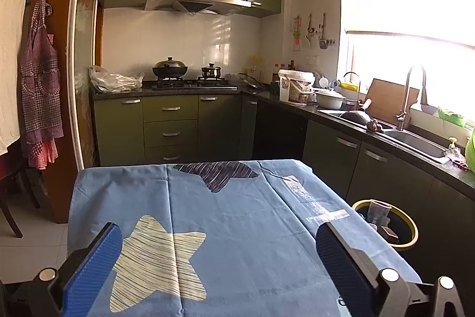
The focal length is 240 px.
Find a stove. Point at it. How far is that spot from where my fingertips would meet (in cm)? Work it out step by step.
Where the fingertips would meet: pixel (218, 221), depth ≈ 13.1 cm
Stove: pixel (223, 84), depth ≈ 214.1 cm
Forward = object depth - fingertip depth = 214.1 - 13.1 = 201.0 cm
Right of the fingertips ≈ 4.9 cm
Down from the fingertips ≈ -74.4 cm
Straight-line distance = sqrt(forward^2 + right^2 + down^2) = sqrt(201.0^2 + 4.9^2 + (-74.4)^2) = 214.4 cm
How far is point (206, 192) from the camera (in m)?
0.564
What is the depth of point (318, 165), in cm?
125.4
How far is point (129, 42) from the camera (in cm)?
198.8
